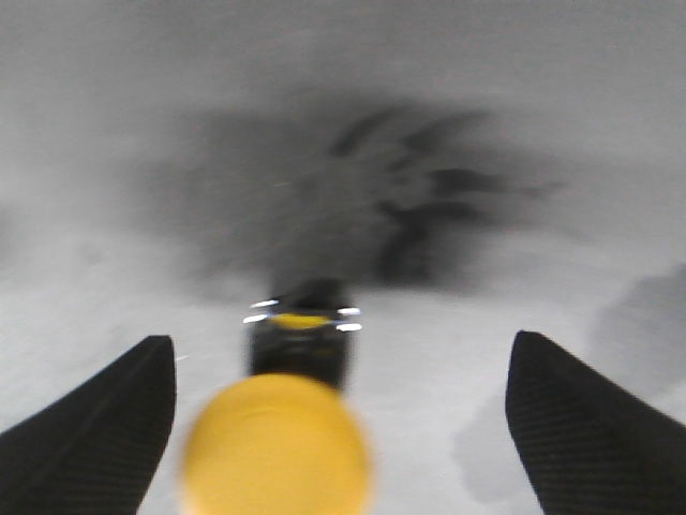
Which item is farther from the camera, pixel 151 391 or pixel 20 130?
pixel 20 130

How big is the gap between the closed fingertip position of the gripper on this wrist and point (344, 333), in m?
0.049

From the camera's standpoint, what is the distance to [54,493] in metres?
0.072

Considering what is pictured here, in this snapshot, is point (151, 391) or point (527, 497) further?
point (527, 497)

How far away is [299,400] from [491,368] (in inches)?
3.69

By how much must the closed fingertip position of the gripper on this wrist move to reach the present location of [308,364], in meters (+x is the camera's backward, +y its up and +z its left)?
(-0.024, -0.004, 0.008)

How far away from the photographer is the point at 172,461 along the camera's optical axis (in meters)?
0.178

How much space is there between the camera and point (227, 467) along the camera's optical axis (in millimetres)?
96

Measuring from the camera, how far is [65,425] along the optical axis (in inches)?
3.17

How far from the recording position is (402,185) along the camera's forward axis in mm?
166

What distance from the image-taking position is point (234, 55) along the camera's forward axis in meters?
0.162

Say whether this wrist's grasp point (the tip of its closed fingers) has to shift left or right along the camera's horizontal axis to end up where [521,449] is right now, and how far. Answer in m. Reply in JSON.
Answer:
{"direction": "right", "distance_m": 0.039}

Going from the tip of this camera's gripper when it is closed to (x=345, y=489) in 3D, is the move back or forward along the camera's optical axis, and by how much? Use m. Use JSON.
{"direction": "back", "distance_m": 0.025}

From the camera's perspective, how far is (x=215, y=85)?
0.163 meters

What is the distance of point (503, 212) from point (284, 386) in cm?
9.7

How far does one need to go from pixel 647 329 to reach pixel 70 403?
0.536 feet

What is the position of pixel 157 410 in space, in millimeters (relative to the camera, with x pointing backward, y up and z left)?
(-110, -35, 37)

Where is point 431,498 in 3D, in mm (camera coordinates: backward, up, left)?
(-178, -86, -31)

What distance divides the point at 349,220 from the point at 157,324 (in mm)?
71

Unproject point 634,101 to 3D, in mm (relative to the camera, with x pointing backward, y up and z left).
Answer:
(-161, 42, -89)

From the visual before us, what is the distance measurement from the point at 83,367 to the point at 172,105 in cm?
8.9

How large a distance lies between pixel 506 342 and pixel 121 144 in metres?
0.136

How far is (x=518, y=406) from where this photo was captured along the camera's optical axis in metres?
0.115

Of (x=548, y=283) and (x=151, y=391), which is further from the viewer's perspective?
(x=548, y=283)

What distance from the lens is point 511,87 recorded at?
16.2 centimetres
